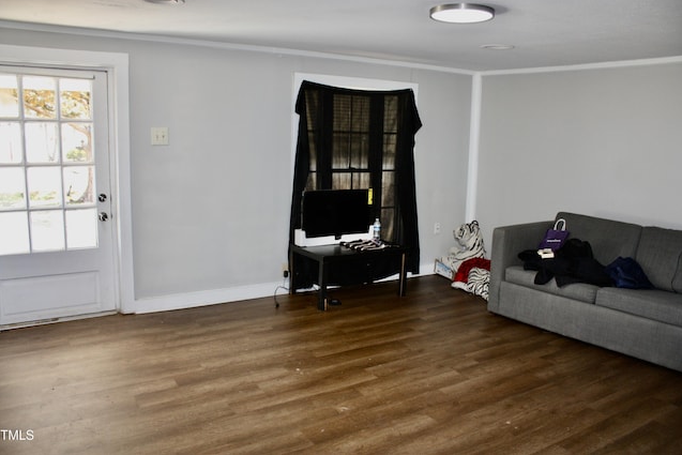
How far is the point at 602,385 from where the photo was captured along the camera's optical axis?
365cm

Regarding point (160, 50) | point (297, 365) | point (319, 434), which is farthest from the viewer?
point (160, 50)

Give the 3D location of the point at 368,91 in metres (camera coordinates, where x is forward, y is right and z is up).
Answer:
(5.50, 0.27, 1.31)

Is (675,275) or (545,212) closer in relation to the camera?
(675,275)

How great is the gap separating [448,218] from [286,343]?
2.83m

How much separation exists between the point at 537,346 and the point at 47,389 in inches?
131

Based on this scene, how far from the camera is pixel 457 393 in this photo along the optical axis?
3.48 m

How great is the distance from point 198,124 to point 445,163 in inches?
108

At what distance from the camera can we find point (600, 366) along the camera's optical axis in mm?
3959

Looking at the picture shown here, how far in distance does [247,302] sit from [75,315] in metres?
1.39

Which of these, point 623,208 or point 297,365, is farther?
point 623,208

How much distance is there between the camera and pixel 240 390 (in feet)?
11.2

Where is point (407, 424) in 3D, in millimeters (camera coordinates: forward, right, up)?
(3099, 359, -1066)

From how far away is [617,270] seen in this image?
4.37m

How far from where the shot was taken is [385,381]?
3.61m

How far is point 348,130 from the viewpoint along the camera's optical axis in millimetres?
5437

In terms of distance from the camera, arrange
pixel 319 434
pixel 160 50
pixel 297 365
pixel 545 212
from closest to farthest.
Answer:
pixel 319 434 → pixel 297 365 → pixel 160 50 → pixel 545 212

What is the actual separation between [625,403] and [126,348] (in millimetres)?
3253

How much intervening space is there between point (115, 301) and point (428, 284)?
3007 millimetres

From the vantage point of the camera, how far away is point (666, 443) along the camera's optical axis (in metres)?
2.97

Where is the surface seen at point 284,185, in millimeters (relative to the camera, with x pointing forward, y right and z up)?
(5215, -517, 380)

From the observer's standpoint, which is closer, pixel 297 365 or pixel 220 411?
pixel 220 411

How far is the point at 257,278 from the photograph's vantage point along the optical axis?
522cm
